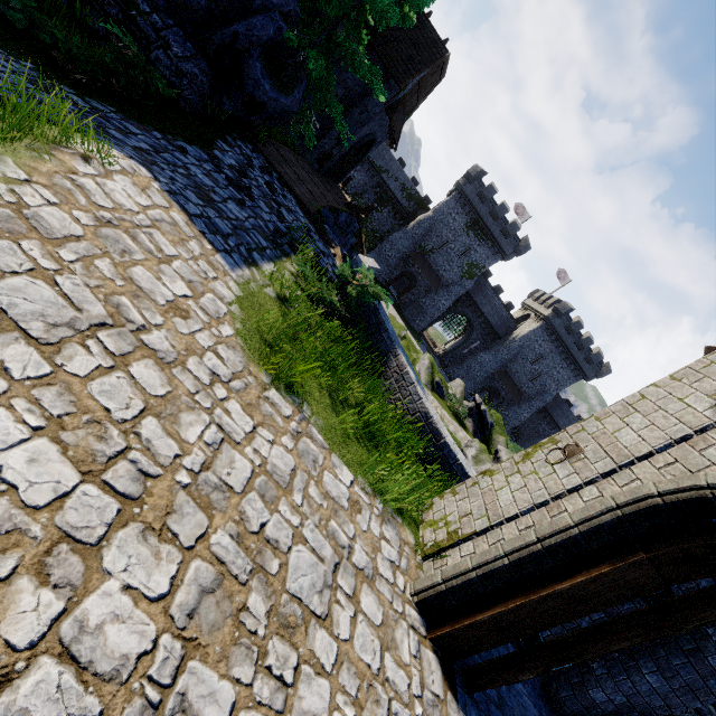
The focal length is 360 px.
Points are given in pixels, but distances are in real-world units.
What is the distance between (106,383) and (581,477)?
4.53 metres

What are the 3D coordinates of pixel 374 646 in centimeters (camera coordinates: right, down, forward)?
(14, 243, 302)

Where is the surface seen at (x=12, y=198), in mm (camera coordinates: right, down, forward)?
(-2614, -1207, 2711)

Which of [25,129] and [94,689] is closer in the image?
[94,689]

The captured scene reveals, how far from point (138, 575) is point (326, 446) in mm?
2442

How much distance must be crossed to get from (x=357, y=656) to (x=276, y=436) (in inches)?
75.8

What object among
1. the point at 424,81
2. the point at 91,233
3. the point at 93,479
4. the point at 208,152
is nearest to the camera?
the point at 93,479

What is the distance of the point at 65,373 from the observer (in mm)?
2264

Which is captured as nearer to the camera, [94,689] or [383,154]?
[94,689]

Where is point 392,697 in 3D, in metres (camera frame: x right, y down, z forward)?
(0.27, 2.71, 2.85)

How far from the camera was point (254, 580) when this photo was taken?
8.14 feet

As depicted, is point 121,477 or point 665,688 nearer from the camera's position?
point 121,477

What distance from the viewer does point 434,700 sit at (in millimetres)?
3223

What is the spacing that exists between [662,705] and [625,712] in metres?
0.46

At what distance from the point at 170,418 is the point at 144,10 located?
10794 mm

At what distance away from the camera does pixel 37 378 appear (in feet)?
6.93

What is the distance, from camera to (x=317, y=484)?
3.68 m

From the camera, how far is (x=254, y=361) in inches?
161

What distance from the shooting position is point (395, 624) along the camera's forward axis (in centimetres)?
339

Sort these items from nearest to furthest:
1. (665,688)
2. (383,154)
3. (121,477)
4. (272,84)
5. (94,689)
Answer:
(94,689) → (121,477) → (665,688) → (272,84) → (383,154)

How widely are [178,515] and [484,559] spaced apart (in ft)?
9.59

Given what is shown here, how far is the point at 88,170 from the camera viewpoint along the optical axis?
3.64 meters

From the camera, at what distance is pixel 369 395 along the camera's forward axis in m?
5.93
